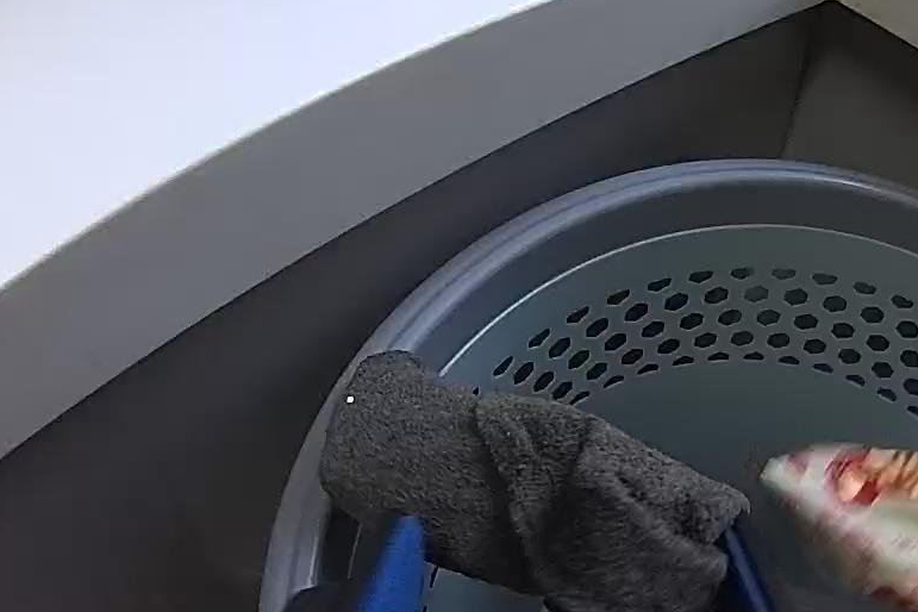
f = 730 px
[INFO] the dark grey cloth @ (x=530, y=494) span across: 1.3 inches
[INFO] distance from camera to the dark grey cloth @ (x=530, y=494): 4.5 inches
